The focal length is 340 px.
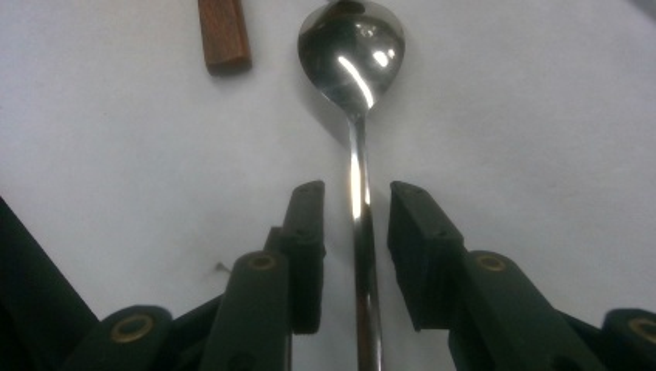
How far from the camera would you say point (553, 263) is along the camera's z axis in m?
0.112

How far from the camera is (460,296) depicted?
6.5cm

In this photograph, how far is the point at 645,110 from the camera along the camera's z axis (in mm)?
116

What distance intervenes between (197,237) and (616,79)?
0.521 feet

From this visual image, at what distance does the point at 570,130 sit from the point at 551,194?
2.4 centimetres

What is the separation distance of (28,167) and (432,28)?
16.3 cm

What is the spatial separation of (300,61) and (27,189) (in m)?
0.115

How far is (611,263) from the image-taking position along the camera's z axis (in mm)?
111

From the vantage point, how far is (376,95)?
0.304 ft

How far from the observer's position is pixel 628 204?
0.112 metres

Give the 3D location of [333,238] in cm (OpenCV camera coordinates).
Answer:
(0.2, 1.9, 11.8)

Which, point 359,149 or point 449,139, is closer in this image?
point 359,149

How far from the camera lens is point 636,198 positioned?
0.112 meters

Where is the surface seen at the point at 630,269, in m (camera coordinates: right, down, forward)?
(0.100, 0.028, 0.110)

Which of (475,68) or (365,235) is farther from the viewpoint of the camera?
(475,68)

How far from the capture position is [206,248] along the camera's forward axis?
12.0cm

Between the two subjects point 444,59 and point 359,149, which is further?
point 444,59

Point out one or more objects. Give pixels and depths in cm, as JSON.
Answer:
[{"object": "spoon handle", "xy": [359, 232], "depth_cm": 9.2}]
